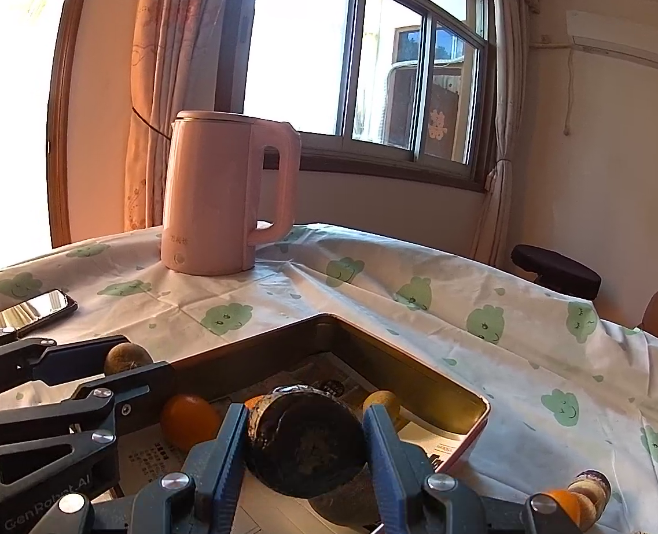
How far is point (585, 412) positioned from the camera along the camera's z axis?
0.25 meters

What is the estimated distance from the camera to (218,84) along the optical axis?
1037 mm

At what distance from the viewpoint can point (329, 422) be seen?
0.10 meters

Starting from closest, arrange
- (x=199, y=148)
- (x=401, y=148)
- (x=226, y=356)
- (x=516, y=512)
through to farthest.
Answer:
(x=516, y=512), (x=226, y=356), (x=199, y=148), (x=401, y=148)

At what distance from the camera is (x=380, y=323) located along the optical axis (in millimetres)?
351

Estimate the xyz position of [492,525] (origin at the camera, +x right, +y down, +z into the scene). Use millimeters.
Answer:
(38, 55, 57)

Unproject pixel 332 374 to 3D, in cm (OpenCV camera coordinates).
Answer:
(0.3, 8.3, 26.6)

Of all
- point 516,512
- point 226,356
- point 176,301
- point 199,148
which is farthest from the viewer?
point 199,148

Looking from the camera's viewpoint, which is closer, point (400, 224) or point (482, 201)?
point (400, 224)

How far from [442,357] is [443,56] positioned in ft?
6.96

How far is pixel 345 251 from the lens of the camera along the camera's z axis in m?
0.47

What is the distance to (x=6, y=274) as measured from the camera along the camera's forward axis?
309mm

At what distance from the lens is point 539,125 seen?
205.7cm

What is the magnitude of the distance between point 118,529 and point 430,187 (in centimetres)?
194.0

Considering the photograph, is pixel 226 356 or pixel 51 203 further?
pixel 51 203

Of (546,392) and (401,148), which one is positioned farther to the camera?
(401,148)

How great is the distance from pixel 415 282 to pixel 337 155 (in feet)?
3.73

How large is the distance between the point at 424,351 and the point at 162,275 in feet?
1.09

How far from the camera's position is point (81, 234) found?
0.91 m

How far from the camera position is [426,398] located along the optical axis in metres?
0.23

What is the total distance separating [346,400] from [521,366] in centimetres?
19.7

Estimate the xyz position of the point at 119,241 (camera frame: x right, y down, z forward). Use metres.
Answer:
(-0.305, -0.048, 0.458)

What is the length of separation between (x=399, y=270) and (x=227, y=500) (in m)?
0.38
